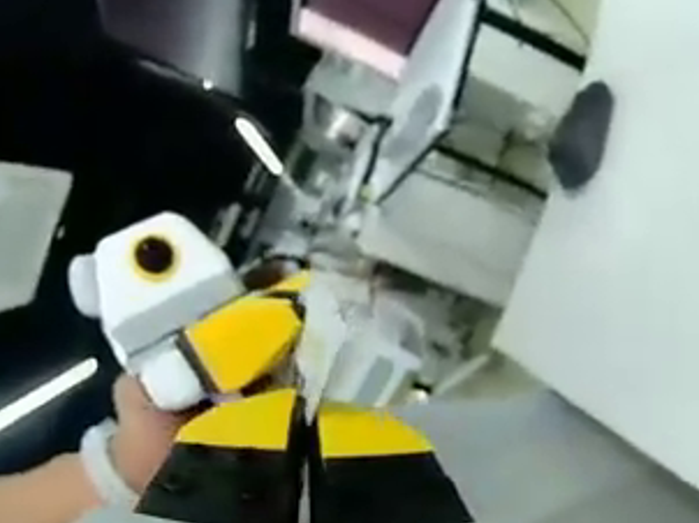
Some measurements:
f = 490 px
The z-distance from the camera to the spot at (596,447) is 26.9 centimeters.
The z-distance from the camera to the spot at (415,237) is 176.5 centimeters.
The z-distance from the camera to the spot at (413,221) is 174.6 centimeters.
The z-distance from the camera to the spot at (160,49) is 88.4 centimeters.
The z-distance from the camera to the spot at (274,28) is 451.1 centimeters.
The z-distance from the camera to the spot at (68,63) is 233.9 centimeters.
